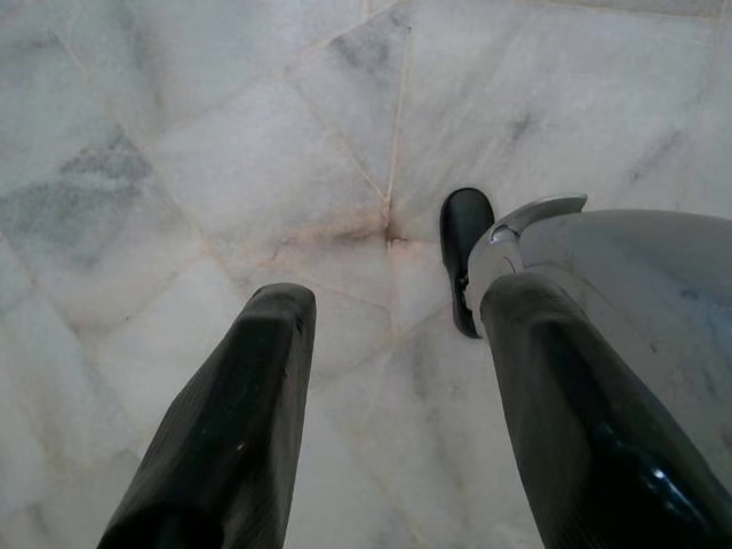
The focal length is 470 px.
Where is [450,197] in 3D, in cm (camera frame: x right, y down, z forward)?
(10.6, -9.8, 59.4)

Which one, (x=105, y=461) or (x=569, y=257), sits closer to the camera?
(x=569, y=257)

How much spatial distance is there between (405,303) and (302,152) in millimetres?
241

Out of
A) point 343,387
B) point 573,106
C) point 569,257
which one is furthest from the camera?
point 343,387

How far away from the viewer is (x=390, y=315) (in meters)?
0.628

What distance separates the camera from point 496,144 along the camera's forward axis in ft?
1.920

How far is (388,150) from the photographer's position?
59.8 cm

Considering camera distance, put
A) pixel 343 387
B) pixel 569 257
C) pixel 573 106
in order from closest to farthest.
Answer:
pixel 569 257 → pixel 573 106 → pixel 343 387

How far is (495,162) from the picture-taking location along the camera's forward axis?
58.8 cm

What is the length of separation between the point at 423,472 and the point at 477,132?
1.534 ft

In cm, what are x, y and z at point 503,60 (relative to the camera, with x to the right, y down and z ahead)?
(16.9, -26.5, 57.3)

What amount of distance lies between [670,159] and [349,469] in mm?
590

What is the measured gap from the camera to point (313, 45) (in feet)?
1.938

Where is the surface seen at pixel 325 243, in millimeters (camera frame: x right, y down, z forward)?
(-56, -41, 622)

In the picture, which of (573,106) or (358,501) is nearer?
(573,106)

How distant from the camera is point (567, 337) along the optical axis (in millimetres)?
70

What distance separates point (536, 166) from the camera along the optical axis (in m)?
0.585

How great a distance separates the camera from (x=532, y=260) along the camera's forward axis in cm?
23.2

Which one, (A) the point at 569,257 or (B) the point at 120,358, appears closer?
(A) the point at 569,257

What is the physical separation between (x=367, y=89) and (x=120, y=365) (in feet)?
1.709

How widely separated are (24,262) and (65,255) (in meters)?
0.065

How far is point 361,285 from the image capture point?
625mm

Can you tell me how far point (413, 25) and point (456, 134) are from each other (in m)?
0.144
